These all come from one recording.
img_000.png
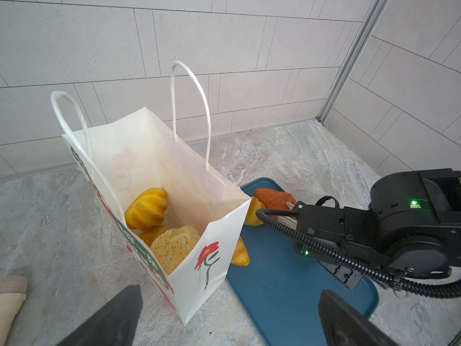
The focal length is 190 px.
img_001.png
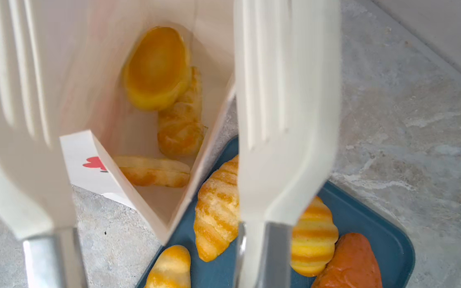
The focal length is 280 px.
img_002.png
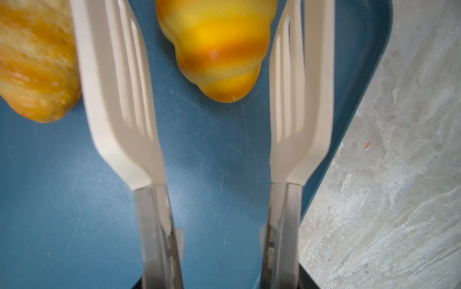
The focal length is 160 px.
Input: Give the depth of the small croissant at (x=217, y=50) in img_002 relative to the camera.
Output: About 8.5 cm from the camera.
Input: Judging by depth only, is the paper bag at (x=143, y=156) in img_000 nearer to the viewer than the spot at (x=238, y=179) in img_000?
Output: Yes
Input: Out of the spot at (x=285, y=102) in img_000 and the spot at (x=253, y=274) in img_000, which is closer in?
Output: The spot at (x=253, y=274) in img_000 is in front.
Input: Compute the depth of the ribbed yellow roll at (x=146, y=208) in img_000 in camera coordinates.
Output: Depth: 36.8 cm.
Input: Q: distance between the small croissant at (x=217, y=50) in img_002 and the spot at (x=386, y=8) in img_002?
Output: Looks like 15.0 cm.
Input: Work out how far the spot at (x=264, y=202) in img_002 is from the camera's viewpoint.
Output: Around 16.2 cm.
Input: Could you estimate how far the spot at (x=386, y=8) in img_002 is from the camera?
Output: 12.8 cm, roughly.
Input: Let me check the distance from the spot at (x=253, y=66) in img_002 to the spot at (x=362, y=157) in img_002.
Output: Straight line: 16.2 cm.
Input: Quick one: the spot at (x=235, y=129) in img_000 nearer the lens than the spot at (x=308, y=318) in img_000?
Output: No
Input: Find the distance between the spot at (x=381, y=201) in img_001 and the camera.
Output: Its depth is about 42.1 cm.
